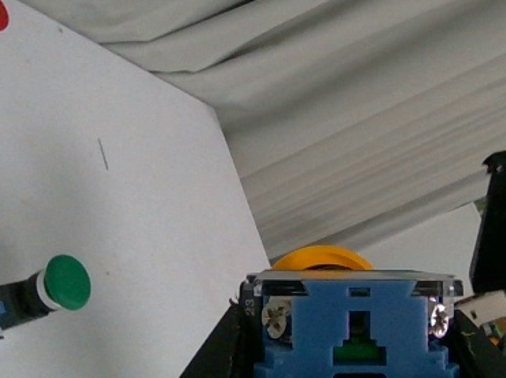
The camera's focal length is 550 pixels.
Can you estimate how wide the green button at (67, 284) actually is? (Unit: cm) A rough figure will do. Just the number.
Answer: 3
